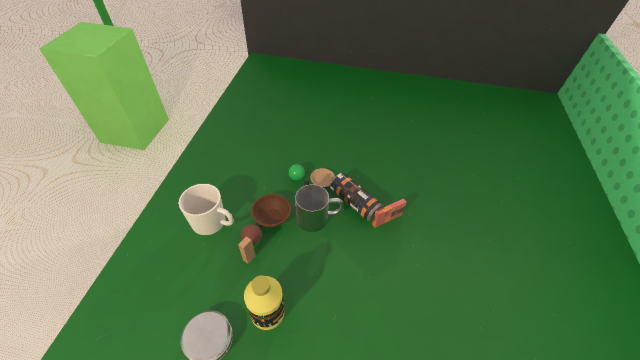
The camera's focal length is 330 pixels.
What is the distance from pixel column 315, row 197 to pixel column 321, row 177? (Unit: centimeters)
10.3

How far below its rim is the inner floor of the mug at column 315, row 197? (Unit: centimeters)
7.7

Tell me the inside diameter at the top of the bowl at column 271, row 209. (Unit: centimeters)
8.3

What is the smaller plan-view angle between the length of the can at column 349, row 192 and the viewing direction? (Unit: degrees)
44

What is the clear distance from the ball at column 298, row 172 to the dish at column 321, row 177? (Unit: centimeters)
1.6

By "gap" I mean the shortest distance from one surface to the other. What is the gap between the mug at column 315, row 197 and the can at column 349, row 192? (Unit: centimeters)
2.7

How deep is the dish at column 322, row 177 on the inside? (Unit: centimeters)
1.0

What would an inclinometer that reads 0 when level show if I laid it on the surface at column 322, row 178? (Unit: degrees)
2

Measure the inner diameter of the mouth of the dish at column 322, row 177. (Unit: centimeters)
5.9

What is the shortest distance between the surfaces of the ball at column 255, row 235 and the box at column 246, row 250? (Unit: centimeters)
0.9

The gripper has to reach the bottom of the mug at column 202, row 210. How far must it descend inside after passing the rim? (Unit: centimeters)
7.9

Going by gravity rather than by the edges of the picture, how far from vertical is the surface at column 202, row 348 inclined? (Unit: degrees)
90

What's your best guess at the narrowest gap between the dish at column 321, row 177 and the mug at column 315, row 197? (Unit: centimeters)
5.6

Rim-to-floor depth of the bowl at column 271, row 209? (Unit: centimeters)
2.8

